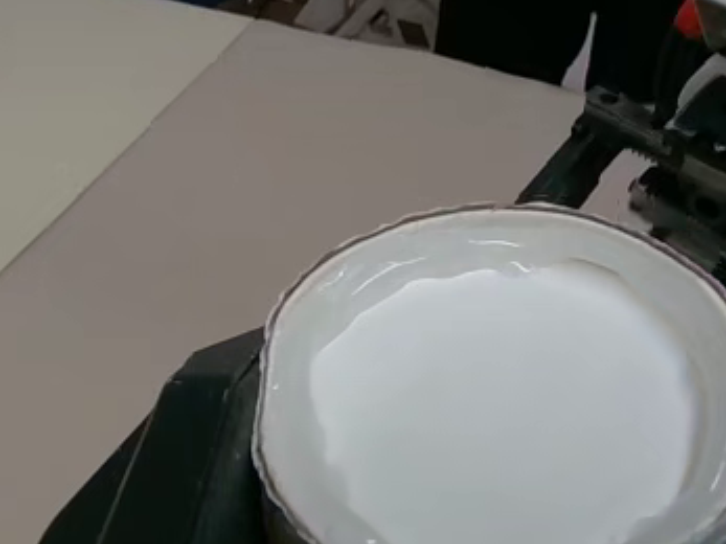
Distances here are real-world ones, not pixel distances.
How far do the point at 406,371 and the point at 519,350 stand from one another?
12mm

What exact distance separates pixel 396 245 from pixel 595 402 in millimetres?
29

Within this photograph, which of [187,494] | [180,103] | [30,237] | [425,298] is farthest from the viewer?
[180,103]

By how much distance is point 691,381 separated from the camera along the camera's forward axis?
3.07 inches

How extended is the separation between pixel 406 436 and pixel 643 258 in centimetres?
3.4

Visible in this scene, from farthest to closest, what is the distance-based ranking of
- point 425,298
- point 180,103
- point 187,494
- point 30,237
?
point 180,103
point 30,237
point 425,298
point 187,494

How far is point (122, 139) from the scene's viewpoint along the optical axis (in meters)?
0.53

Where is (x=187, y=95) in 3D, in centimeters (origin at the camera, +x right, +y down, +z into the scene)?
(-12.1, -12.3, 59.3)

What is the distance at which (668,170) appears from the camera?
23.5 cm

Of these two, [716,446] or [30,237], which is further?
[30,237]

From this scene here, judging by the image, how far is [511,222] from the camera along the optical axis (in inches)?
3.78

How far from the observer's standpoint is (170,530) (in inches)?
2.52

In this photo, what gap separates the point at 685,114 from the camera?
227 mm

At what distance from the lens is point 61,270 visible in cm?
40.7

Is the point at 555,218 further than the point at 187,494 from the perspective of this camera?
Yes

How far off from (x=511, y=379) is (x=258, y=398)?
0.082 feet

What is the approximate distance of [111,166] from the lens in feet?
1.63

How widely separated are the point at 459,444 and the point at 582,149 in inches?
7.06

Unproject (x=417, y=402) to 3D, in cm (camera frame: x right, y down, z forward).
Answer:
(0.5, 1.3, 8.0)

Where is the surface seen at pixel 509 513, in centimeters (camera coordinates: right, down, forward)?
(1.3, 2.1, 7.1)

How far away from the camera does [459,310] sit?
8.9cm

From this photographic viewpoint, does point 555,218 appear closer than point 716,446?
No

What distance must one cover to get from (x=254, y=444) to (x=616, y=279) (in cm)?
4.2
